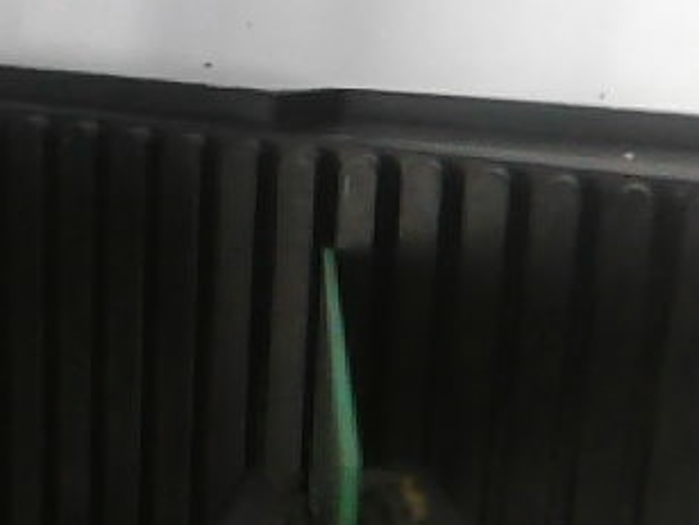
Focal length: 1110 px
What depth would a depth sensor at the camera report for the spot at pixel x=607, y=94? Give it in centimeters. 18.0
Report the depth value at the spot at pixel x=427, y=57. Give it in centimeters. 19.0
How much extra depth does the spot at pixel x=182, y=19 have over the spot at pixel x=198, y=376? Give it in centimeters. 3.2
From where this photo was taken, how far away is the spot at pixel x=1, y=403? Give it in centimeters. 18.8
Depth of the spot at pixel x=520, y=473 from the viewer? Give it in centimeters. 15.7
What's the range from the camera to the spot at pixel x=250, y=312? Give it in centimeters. 16.8
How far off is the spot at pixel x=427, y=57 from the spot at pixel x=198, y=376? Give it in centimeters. 6.6
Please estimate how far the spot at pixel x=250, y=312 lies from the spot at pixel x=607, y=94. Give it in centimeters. 6.7
